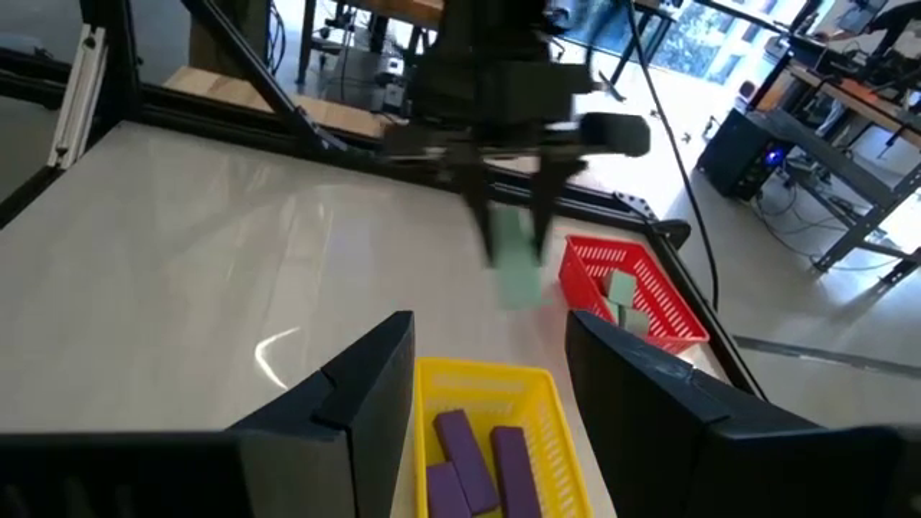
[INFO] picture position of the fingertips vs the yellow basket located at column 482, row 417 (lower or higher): higher
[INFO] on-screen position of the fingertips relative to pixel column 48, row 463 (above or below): above
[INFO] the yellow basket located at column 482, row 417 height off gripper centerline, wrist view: 19.9 cm down
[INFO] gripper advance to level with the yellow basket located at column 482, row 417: 21.2 cm
